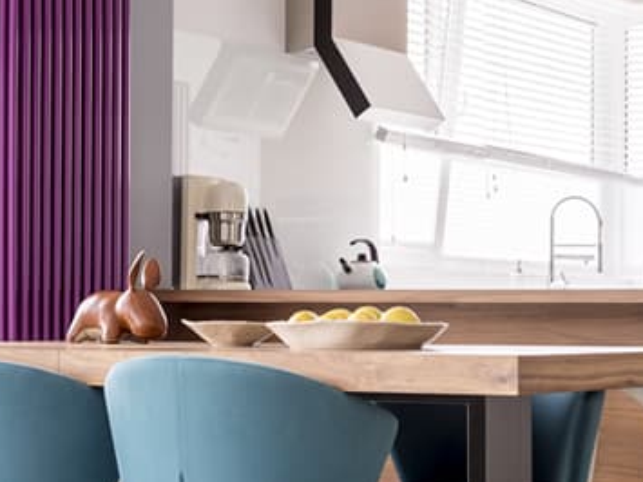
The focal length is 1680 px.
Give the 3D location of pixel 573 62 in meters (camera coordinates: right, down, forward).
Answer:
(1.25, -0.89, 8.37)

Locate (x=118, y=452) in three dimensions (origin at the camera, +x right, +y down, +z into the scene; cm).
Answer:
(-30, 31, 251)

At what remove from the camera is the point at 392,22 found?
246 inches

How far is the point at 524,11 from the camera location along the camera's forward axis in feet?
26.0

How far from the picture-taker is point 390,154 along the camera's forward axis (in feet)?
22.1

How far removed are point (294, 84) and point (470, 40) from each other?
1.60 meters

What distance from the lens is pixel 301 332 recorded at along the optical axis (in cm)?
265

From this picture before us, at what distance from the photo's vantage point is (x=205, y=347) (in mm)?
3043

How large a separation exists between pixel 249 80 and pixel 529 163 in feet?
7.18

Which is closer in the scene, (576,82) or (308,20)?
(308,20)

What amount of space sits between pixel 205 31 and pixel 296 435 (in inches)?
135

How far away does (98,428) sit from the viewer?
276 cm

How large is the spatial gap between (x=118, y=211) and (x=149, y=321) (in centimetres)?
202

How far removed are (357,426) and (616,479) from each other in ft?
7.48

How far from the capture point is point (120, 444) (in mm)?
2494

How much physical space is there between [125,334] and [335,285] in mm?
2829

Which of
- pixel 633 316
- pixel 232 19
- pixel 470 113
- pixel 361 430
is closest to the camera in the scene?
pixel 361 430

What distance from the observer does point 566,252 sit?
8.02 meters

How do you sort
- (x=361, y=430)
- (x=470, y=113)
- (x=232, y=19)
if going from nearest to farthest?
1. (x=361, y=430)
2. (x=232, y=19)
3. (x=470, y=113)

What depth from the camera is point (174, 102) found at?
552 centimetres

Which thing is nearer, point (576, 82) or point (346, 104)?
point (346, 104)

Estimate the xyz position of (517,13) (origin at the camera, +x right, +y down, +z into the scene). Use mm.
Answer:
(913, -1061, 7850)

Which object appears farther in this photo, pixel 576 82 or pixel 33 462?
pixel 576 82
